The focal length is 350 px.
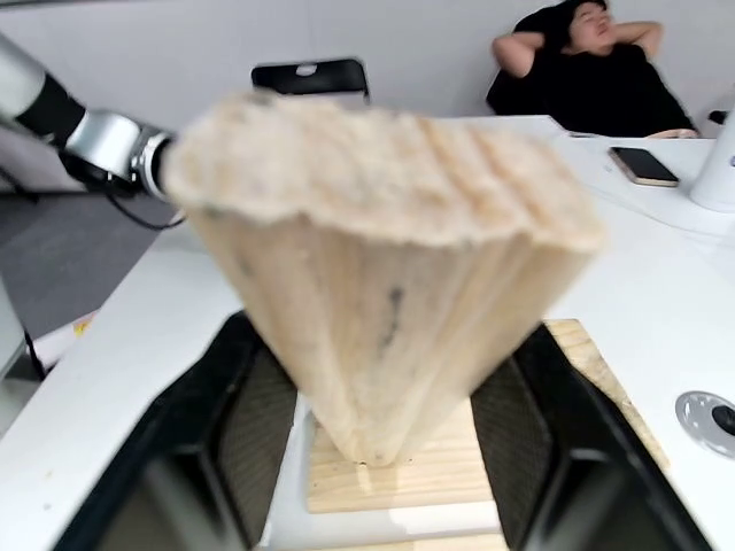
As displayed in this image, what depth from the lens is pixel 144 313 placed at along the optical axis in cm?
36.2

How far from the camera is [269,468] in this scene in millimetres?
67

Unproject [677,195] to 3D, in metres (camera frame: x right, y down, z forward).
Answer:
(0.457, -0.145, 0.520)

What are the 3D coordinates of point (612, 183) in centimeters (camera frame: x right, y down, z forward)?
(37.6, -17.1, 54.6)

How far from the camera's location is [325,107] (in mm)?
60

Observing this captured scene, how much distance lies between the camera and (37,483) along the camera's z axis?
9.44 inches

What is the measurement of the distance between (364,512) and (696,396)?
28.1 cm

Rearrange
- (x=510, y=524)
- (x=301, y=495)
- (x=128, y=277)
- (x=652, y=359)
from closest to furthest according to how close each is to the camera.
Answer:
1. (x=510, y=524)
2. (x=301, y=495)
3. (x=652, y=359)
4. (x=128, y=277)

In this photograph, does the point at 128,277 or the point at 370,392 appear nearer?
the point at 370,392

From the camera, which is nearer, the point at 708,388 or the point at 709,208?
the point at 708,388

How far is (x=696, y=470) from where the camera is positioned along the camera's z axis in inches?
9.47

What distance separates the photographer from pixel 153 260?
424 mm

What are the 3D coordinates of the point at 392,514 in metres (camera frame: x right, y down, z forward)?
(0.012, 0.131, 0.206)

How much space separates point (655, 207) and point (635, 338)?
11.20 inches

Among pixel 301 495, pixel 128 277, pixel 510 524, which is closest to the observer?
pixel 510 524

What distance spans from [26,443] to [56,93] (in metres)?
0.302

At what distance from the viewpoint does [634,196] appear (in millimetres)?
516

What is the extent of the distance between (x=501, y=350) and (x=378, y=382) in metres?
0.024

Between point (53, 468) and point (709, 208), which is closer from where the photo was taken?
point (53, 468)

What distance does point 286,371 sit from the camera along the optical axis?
0.072 m

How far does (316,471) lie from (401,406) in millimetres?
174

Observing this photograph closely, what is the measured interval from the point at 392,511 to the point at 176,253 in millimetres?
385

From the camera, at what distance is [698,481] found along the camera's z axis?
23.5 cm
